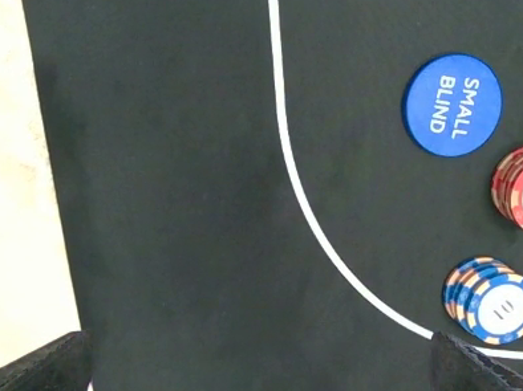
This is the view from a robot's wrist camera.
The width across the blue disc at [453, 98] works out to 5cm.
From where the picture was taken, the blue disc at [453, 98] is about 27cm away.
